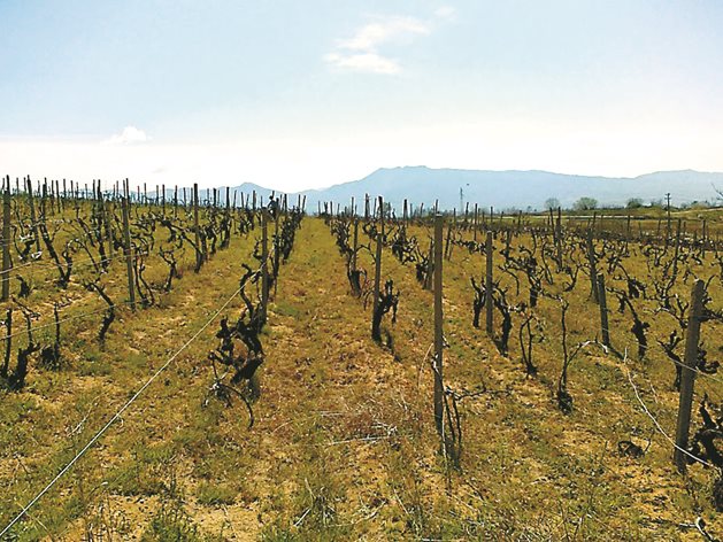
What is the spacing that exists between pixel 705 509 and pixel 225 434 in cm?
443

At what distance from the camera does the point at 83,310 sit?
8.53 metres

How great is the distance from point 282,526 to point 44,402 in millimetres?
3485

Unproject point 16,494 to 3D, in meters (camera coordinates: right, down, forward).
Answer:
(-2.76, 1.79, 4.00)

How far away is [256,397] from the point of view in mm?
6186

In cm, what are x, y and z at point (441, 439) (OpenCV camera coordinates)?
(82, 171, 508)

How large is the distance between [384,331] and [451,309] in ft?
8.00

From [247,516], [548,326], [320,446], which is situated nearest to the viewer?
[247,516]

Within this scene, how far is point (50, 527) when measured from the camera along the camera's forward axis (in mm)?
3644

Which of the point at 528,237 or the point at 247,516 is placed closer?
the point at 247,516

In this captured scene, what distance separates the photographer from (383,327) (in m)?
9.20

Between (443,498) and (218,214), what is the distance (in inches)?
931

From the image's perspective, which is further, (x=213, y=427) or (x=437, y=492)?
(x=213, y=427)

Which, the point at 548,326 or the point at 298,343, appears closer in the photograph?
the point at 298,343

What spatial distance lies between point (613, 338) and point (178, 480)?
26.8 feet

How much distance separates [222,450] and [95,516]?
1.31m

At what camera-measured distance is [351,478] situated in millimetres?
4562

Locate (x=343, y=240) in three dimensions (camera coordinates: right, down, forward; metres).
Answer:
(-0.64, -1.06, 17.44)

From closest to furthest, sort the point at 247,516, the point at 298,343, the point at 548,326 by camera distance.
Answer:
the point at 247,516 → the point at 298,343 → the point at 548,326

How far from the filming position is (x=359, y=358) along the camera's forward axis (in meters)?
7.64

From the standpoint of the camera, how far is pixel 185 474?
4.53 m

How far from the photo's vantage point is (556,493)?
438 centimetres

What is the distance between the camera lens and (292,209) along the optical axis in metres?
26.1
